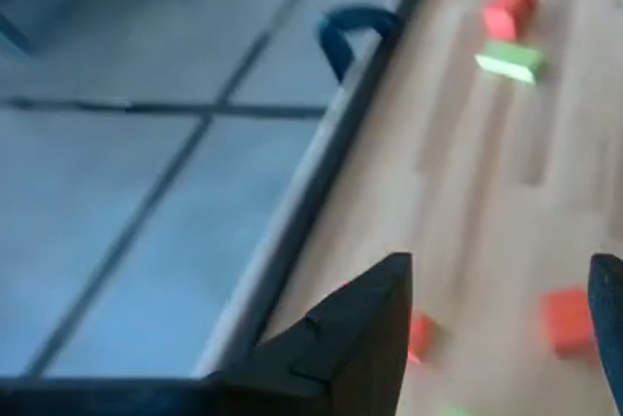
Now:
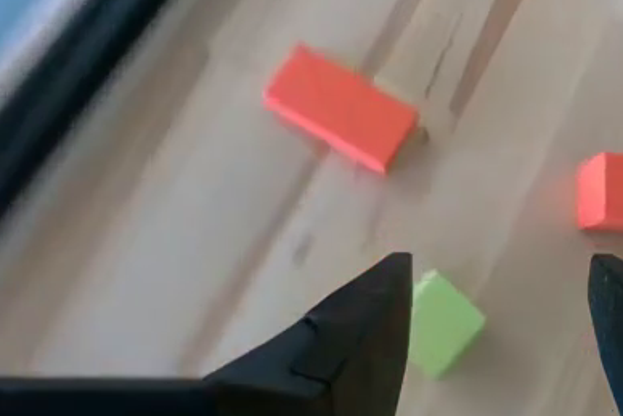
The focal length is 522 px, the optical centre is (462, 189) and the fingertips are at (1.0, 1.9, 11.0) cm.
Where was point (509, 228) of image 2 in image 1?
[507, 370]
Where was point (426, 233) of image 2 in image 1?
[453, 395]
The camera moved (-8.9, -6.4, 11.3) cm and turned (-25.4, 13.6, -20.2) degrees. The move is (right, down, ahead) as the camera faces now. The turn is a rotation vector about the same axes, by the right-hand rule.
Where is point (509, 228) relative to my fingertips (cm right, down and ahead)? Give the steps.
In image 1: (507, 370)
Lens distortion: small
Without the rotation = (507, 370) rotated by (25.4, -13.6, 20.2) degrees = (361, 119)
Disparity in x = 361 - 509 = -148 px
Pixels from centre = 361 - 462 = -101 px
Depth = (focal length * move right - pixels from centre * move ahead) / disparity = (522 * (-8.9) - (-101) * 11.3) / (-148) = (-4645.8 - (-1141.3)) / (-148) = -3504.5 / (-148) = 23.7 cm
Right of the camera = (x - centre x) * depth / focal length = (509 - 462) * 23.7 / 522 = 2.1 cm
Down from the camera = (y - centre y) * depth / focal length = (228 - 189) * 23.7 / 522 = 1.8 cm
From the fingertips = (right, down, depth) - fingertips = (2.1, 1.8, 23.7) - (1.0, 1.9, 11.0) = (1.1, -0.1, 12.7) cm
Between the fingers? no
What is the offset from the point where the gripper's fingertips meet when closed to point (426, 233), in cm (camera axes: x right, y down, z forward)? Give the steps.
In image 1: (453, 395)
Lens distortion: small
Without the rotation = (453, 395) rotated by (25.4, -13.6, 20.2) degrees = (302, 124)
Disparity in x = 302 - 426 = -124 px
Pixels from centre = 302 - 462 = -160 px
Depth = (focal length * move right - pixels from centre * move ahead) / disparity = (522 * (-8.9) - (-160) * 11.3) / (-124) = (-4645.8 - (-1808)) / (-124) = -2837.8 / (-124) = 22.9 cm
Right of the camera = (x - centre x) * depth / focal length = (426 - 462) * 22.9 / 522 = -1.6 cm
Down from the camera = (y - centre y) * depth / focal length = (233 - 189) * 22.9 / 522 = 1.9 cm
From the fingertips = (right, down, depth) - fingertips = (-1.6, 1.9, 22.9) - (1.0, 1.9, 11.0) = (-2.6, 0.0, 11.9) cm
Between the fingers? no
